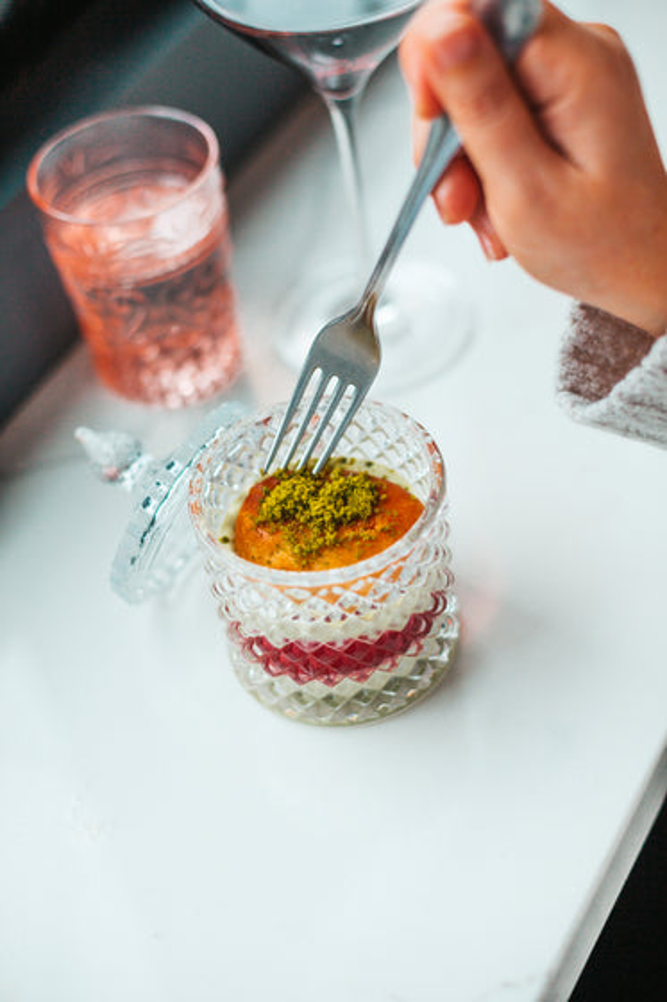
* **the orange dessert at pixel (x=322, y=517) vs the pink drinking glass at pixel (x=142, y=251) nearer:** The orange dessert.
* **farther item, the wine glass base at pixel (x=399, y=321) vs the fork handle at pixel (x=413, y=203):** The wine glass base.
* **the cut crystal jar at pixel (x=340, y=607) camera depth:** 55 cm.
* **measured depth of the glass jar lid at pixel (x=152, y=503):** 59 cm.
